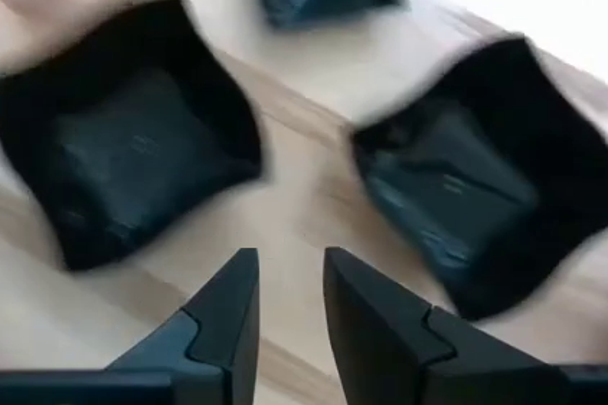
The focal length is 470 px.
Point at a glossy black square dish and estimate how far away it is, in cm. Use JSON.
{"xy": [126, 128], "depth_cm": 20.4}
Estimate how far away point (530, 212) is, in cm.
20.3
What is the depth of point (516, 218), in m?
0.203
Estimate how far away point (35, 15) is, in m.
0.209
